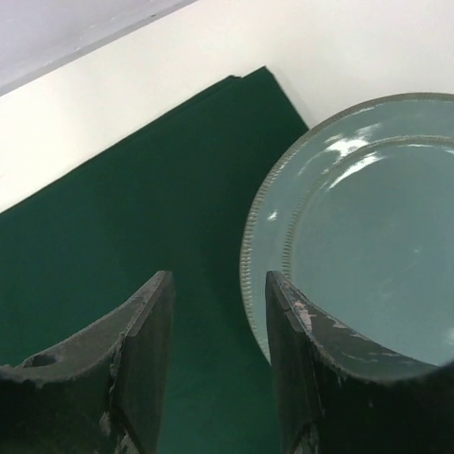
Horizontal direction for moving the blue plate seen at x=430, y=193 to the green cloth seen at x=143, y=213? (left/right)
Left
Which way, closer to the camera or farther from it, must the blue plate seen at x=430, y=193 be carried to arrive at the green cloth seen at x=143, y=213?
Farther
